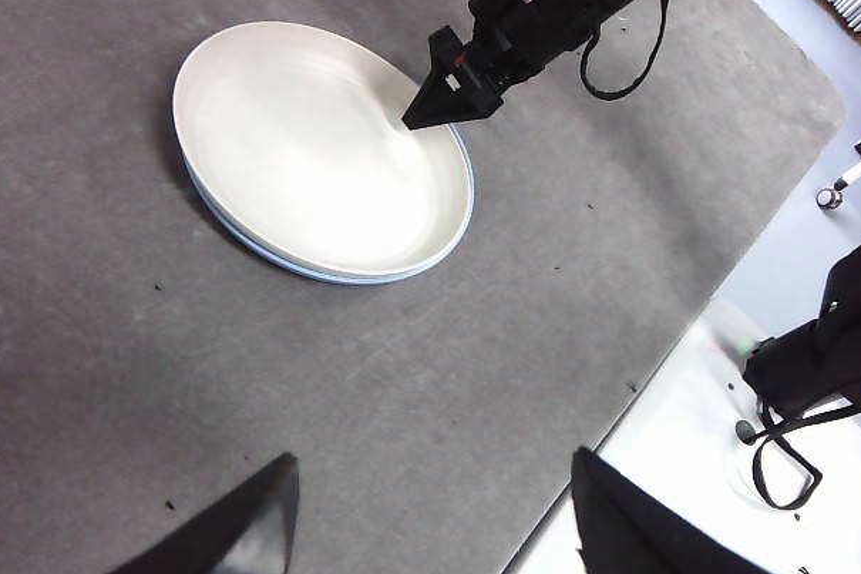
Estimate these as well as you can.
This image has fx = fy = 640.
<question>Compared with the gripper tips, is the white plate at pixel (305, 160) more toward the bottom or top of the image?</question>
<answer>top</answer>
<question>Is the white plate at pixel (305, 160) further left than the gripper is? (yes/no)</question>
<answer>yes</answer>
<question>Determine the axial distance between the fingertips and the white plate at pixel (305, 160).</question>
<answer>13.8in</answer>
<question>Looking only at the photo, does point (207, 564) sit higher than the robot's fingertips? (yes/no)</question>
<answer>no</answer>
